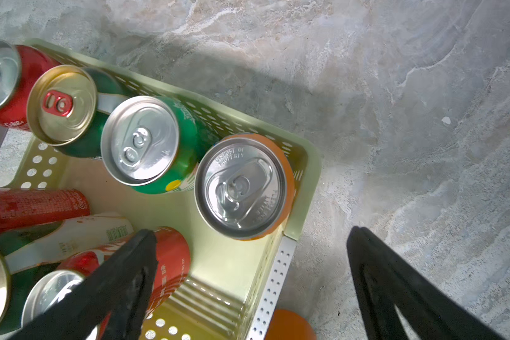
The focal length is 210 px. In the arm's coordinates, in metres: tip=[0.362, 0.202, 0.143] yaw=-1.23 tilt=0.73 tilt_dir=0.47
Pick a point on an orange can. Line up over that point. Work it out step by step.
Orange can: at (242, 187)
Where the gripper would land: (264, 237)
Error right in the image ≈ -0.006 m
Error up in the image ≈ 0.037 m
Image right, in the arm's axes = (cos(yaw), sin(yaw)) = (cos(-1.23), sin(-1.23)) = (0.334, -0.942)
Image up, in the arm's axes = (-sin(yaw), cos(yaw)) = (0.942, 0.334)
Move = error right × image right + error up × image up = -0.006 × (0.334, -0.942) + 0.037 × (0.942, 0.334) = (0.033, 0.018) m
Target = tip + move = (0.362, 0.202) + (0.033, 0.018) = (0.395, 0.220) m
Length of the move = √(0.033² + 0.018²) = 0.038 m
Already lined up (within 0.02 m)? 0.038 ≥ 0.02, so no
